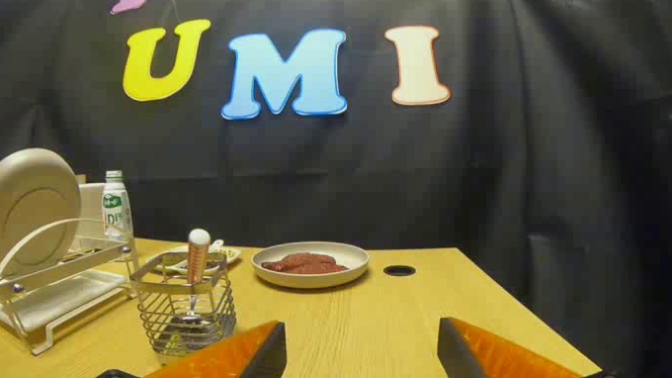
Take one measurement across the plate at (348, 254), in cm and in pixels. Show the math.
True span ≈ 19.3 cm
Edge pixels: (253, 265), (367, 265)
Span in the image = 367 - 253 = 114 px
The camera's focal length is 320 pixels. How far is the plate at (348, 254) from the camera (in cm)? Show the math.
Distance from the camera = focal length · true span / span in the image = 320 · 19.3 / 114 = 54.2 cm
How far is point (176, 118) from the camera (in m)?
0.789
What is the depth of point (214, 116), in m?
0.802
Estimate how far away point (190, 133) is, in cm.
79.6
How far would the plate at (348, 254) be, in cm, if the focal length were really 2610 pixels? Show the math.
Distance from the camera = focal length · true span / span in the image = 2610 · 19.3 / 114 = 441.9 cm
